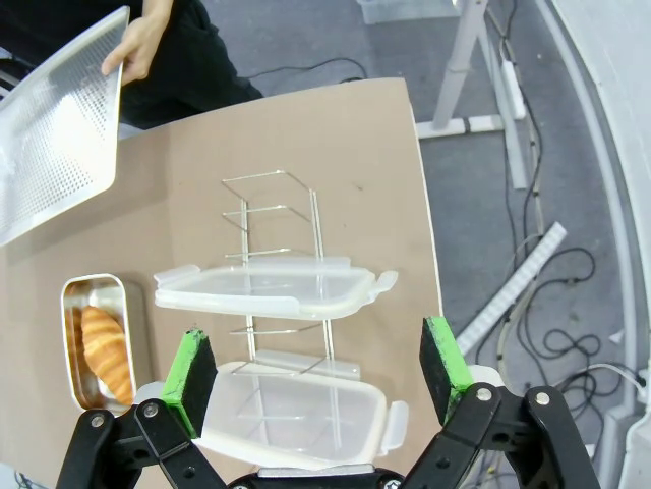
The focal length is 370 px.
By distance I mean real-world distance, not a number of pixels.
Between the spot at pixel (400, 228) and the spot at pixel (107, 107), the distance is 38.0 centimeters.
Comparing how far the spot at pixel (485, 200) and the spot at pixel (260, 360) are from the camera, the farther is the spot at pixel (485, 200).
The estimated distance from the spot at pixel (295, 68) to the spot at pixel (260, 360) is 156.0 centimeters.
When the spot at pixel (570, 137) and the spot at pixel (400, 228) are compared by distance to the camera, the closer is the spot at pixel (400, 228).
